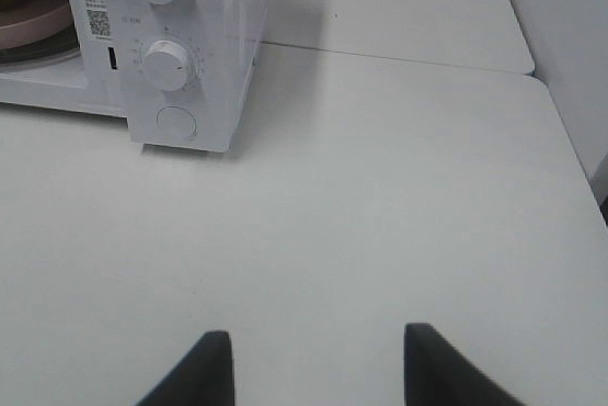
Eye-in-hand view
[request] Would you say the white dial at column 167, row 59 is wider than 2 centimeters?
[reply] yes
